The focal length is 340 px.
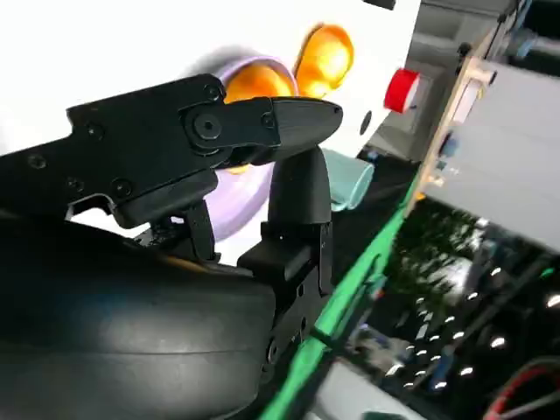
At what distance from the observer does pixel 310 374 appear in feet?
3.43

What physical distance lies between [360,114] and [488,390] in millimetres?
5133

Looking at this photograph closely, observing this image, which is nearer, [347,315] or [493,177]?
[347,315]

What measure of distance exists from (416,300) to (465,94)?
277.1 cm

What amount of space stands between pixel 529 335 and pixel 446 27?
3989 millimetres

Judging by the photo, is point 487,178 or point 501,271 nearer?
point 487,178

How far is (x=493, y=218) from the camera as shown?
7.717 ft

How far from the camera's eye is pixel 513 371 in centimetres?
425.7

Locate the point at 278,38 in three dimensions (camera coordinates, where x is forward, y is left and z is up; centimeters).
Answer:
(34.7, 0.2, 17.8)

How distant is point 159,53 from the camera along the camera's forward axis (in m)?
0.24

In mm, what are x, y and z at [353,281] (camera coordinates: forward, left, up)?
(1029, -221, -205)

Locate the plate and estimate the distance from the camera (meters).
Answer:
[235,205], 0.388 meters

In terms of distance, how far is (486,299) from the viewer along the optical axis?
14.471 feet

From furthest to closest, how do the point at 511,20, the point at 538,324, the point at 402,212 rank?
the point at 538,324, the point at 511,20, the point at 402,212

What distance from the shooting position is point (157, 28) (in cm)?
23.0

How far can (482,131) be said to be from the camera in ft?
6.59

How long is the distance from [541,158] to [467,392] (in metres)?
3.85

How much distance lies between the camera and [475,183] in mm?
2250
